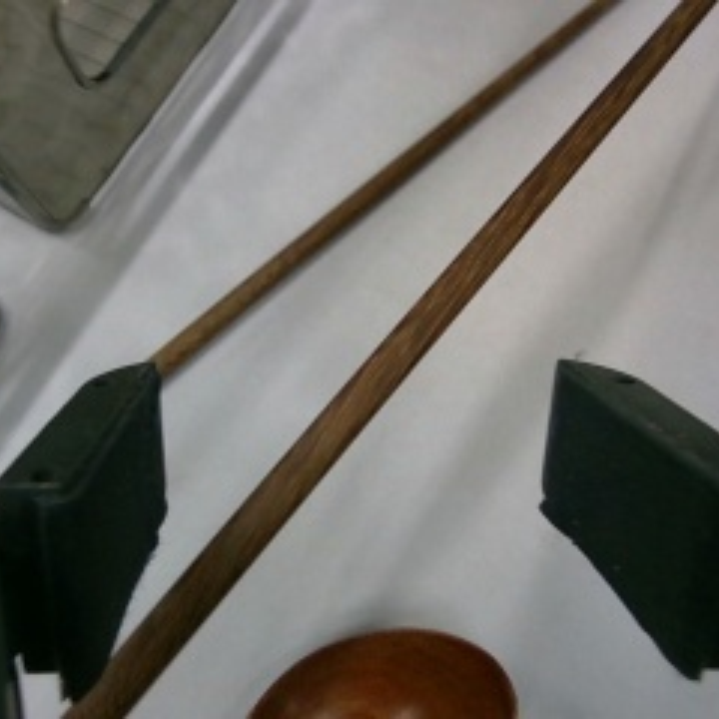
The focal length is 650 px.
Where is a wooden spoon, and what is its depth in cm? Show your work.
Location: (384, 678)
Endpoints: (286, 674), (504, 674)
Apparent span = 504 - 286 = 218 px
Actual span: about 5.1 cm
Distance = focal length * actual span / apparent span = 650 * 5.1 / 218 = 15.2 cm
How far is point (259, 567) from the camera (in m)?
0.173
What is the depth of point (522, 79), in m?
0.210
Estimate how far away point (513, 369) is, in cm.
18.4
